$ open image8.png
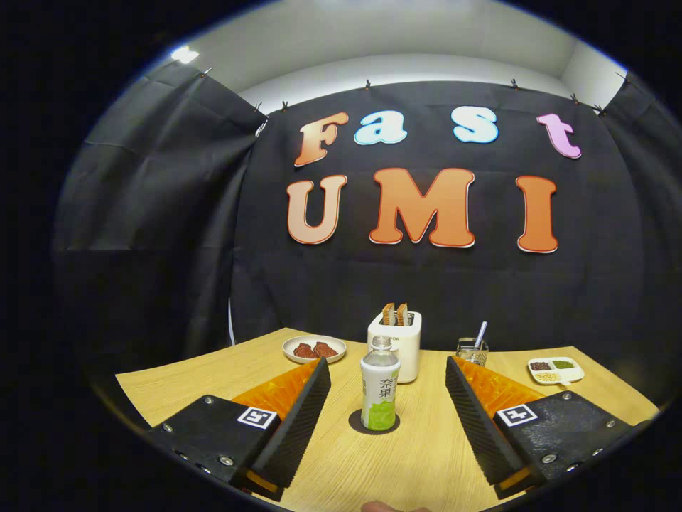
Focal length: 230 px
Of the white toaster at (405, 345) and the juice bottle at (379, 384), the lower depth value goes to the juice bottle.
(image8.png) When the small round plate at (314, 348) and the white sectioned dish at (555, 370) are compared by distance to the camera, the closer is the white sectioned dish.
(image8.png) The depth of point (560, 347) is forty-five centimetres.
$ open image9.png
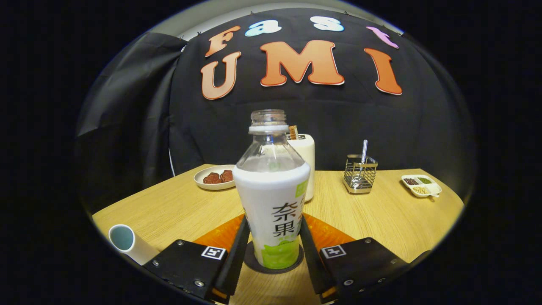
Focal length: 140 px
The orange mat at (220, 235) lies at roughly eight centimetres from the camera.
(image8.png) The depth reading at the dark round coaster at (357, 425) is twenty-eight centimetres.
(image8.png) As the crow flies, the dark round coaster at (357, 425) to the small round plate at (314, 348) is thirty-four centimetres.
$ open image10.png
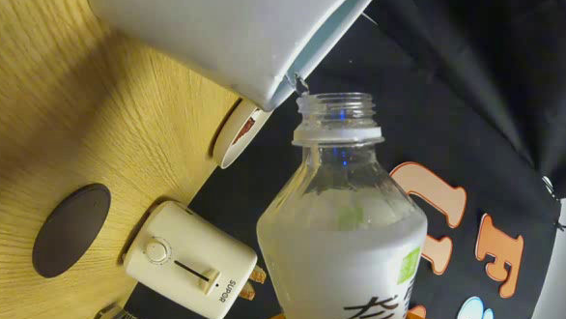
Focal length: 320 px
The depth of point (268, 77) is nine centimetres.
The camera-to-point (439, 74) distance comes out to eighty-four centimetres.
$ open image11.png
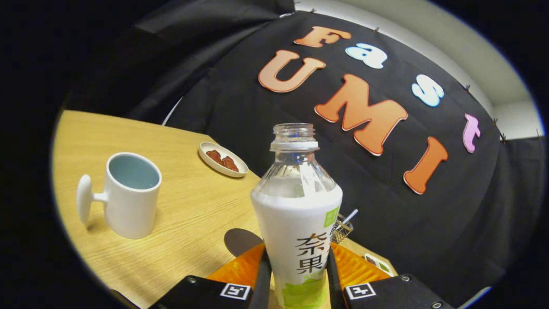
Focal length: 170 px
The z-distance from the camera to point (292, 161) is nine centimetres.
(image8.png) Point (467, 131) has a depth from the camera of sixty-six centimetres.
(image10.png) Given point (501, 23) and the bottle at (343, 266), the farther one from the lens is point (501, 23).
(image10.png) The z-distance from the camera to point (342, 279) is eight centimetres.
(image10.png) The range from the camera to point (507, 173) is eighty-four centimetres.
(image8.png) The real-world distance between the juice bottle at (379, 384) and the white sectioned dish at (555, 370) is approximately forty-five centimetres.
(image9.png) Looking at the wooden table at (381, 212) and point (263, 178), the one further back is the wooden table at (381, 212).
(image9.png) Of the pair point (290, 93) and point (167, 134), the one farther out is point (167, 134).
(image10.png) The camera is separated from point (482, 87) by seventy-nine centimetres.
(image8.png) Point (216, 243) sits ninety-three centimetres from the camera.
